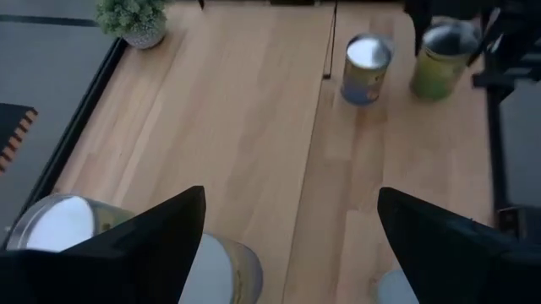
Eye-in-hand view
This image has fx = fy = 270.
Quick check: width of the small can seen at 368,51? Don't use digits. six centimetres
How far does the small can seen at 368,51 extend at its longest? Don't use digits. eleven centimetres
